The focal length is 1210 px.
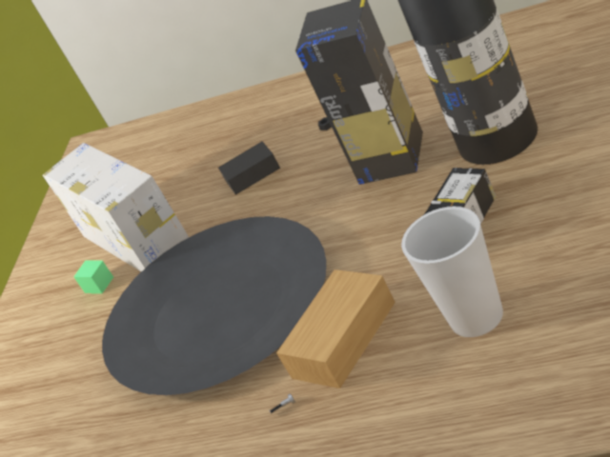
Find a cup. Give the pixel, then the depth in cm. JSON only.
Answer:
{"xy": [457, 273], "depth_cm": 103.1}

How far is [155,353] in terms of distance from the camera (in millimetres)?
1242

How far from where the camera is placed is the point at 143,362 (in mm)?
1231

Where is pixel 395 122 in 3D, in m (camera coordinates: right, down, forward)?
(0.094, -0.111, 1.269)

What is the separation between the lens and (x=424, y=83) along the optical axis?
56.64 inches

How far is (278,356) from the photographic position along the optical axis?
1.123 m

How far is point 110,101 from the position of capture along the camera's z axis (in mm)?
1802

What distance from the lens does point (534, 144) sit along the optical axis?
1.266 meters

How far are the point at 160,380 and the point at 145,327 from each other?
0.101 metres

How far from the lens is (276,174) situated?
1416 mm

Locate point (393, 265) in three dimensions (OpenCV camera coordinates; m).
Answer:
(0.088, 0.037, 1.208)

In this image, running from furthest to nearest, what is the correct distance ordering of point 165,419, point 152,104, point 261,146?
1. point 152,104
2. point 261,146
3. point 165,419

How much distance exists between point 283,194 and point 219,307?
0.180m

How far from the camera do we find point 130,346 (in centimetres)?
125.9

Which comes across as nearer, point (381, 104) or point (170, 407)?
point (170, 407)

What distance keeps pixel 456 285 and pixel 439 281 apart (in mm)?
14

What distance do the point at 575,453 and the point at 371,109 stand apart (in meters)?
0.458

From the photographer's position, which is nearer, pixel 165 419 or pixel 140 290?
pixel 165 419
